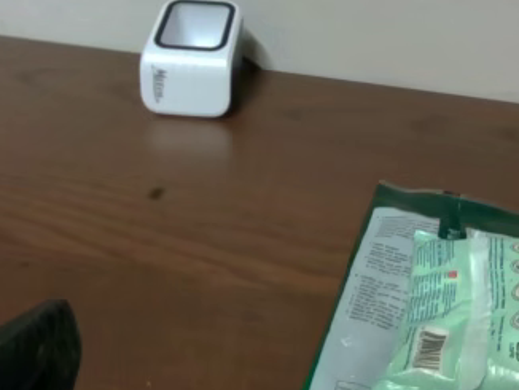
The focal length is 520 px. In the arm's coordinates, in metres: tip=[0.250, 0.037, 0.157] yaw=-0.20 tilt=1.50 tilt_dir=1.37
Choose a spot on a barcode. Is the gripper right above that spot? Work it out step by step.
Barcode: at (427, 347)
Where the gripper would land: below the picture
Offset right in the picture ≈ 0.055 m
Offset up in the picture ≈ 0.114 m
Picture right, in the arm's axes = (cos(yaw), sin(yaw)) = (cos(-0.20), sin(-0.20)) = (0.980, -0.199)
Picture up, in the arm's axes = (-sin(yaw), cos(yaw)) = (0.199, 0.980)
Move = offset right × picture right + offset up × picture up = 0.055 × (0.980, -0.199) + 0.114 × (0.199, 0.980) = (0.077, 0.101) m
Target = tip + move = (0.250, 0.037) + (0.077, 0.101) = (0.327, 0.138) m
Length of the move = √(0.077² + 0.101²) = 0.127 m
Lined up (within 0.02 m)? 0.127 ≥ 0.02, so no
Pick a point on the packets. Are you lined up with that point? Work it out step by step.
Packets: at (338, 328)
Where the gripper would land: below the picture
Offset right in the picture ≈ 0.011 m
Offset up in the picture ≈ 0.141 m
Picture right, in the arm's axes = (cos(yaw), sin(yaw)) = (cos(-0.20), sin(-0.20)) = (0.980, -0.199)
Picture up, in the arm's axes = (-sin(yaw), cos(yaw)) = (0.199, 0.980)
Move = offset right × picture right + offset up × picture up = 0.011 × (0.980, -0.199) + 0.141 × (0.199, 0.980) = (0.039, 0.136) m
Target = tip + move = (0.250, 0.037) + (0.039, 0.136) = (0.289, 0.173) m
Length of the move = √(0.039² + 0.136²) = 0.141 m
Lined up (within 0.02 m)? 0.141 ≥ 0.02, so no
